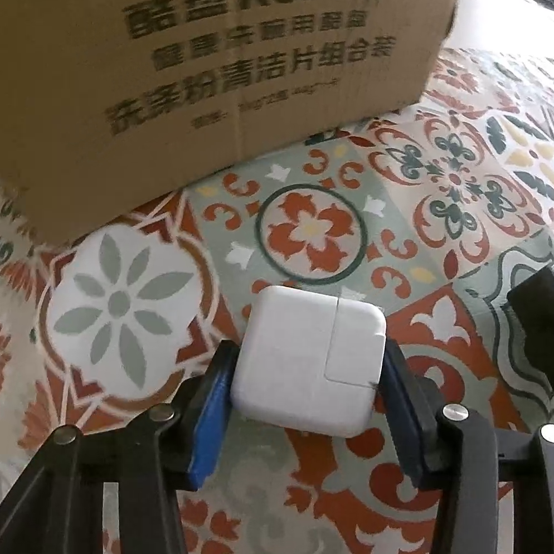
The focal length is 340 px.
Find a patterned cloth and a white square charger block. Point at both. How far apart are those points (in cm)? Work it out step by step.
Patterned cloth: at (421, 212), depth ≈ 16.7 cm
White square charger block: at (309, 365), depth ≈ 9.9 cm
Difference in the image plane ≈ 8.0 cm
Depth difference = 16.7 - 9.9 = 6.8 cm
Distance = √(difference in the image plane² + depth difference²) = √(8.0² + 6.8²) = 10.5 cm
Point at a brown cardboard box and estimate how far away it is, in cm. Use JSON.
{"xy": [120, 43], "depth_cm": 7.8}
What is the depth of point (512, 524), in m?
0.097
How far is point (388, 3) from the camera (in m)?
0.116
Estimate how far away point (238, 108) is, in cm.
13.2
